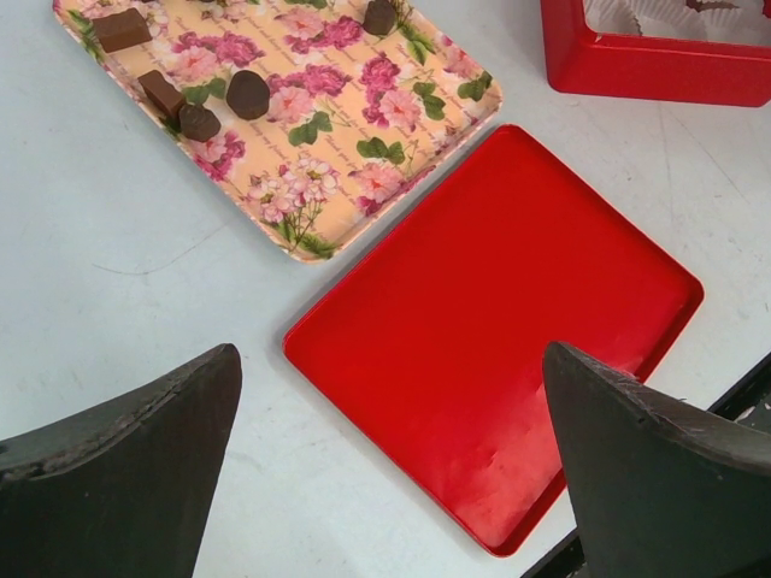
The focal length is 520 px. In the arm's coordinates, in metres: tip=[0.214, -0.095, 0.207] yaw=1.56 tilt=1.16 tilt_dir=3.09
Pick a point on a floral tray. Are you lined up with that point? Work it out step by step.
Floral tray: pixel (382, 101)
Where the gripper would land if lowered vertically: (366, 399)
Offset right in the picture: about 0.009 m
Offset up in the picture: about 0.227 m
Picture right, in the arm's axes = (cos(yaw), sin(yaw)) = (cos(1.56), sin(1.56)) = (0.011, 1.000)
Picture up, in the arm's axes = (-sin(yaw), cos(yaw)) = (-1.000, 0.011)
Move = offset right * picture right + offset up * picture up = 0.009 * (0.011, 1.000) + 0.227 * (-1.000, 0.011) = (-0.227, 0.011) m
Target = tip + move = (0.214, -0.095) + (-0.227, 0.011) = (-0.013, -0.084) m
Length of the move = sqrt((-0.227)^2 + 0.011^2) = 0.227 m
Lined up (within 0.02 m)? 0.227 >= 0.02, so no
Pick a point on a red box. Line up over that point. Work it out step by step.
Red box: pixel (610, 65)
Where the gripper would land if lowered vertically: (366, 399)
Offset right in the picture: about 0.180 m
Offset up in the picture: about 0.247 m
Picture right, in the arm's axes = (cos(yaw), sin(yaw)) = (cos(1.56), sin(1.56)) = (0.011, 1.000)
Picture up, in the arm's axes = (-sin(yaw), cos(yaw)) = (-1.000, 0.011)
Move = offset right * picture right + offset up * picture up = 0.180 * (0.011, 1.000) + 0.247 * (-1.000, 0.011) = (-0.245, 0.183) m
Target = tip + move = (0.214, -0.095) + (-0.245, 0.183) = (-0.031, 0.088) m
Length of the move = sqrt((-0.245)^2 + 0.183^2) = 0.306 m
Lined up before the move (within 0.02 m)? 0.306 >= 0.02, so no
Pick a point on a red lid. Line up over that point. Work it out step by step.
Red lid: pixel (513, 267)
Where the gripper would land if lowered vertically: (366, 399)
Offset right in the picture: about 0.106 m
Offset up in the picture: about 0.095 m
Picture right, in the arm's axes = (cos(yaw), sin(yaw)) = (cos(1.56), sin(1.56)) = (0.011, 1.000)
Picture up, in the arm's axes = (-sin(yaw), cos(yaw)) = (-1.000, 0.011)
Move = offset right * picture right + offset up * picture up = 0.106 * (0.011, 1.000) + 0.095 * (-1.000, 0.011) = (-0.094, 0.107) m
Target = tip + move = (0.214, -0.095) + (-0.094, 0.107) = (0.120, 0.012) m
Length of the move = sqrt((-0.094)^2 + 0.107^2) = 0.142 m
Lined up before the move (within 0.02 m)? 0.142 >= 0.02, so no
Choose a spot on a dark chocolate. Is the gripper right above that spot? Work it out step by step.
Dark chocolate: pixel (247, 96)
Where the gripper would land if lowered vertically: (366, 399)
Offset right in the picture: about -0.089 m
Offset up in the picture: about 0.211 m
Picture right, in the arm's axes = (cos(yaw), sin(yaw)) = (cos(1.56), sin(1.56)) = (0.011, 1.000)
Picture up, in the arm's axes = (-sin(yaw), cos(yaw)) = (-1.000, 0.011)
Move = offset right * picture right + offset up * picture up = -0.089 * (0.011, 1.000) + 0.211 * (-1.000, 0.011) = (-0.212, -0.087) m
Target = tip + move = (0.214, -0.095) + (-0.212, -0.087) = (0.002, -0.182) m
Length of the move = sqrt((-0.212)^2 + (-0.087)^2) = 0.229 m
Lined up (within 0.02 m)? 0.229 >= 0.02, so no
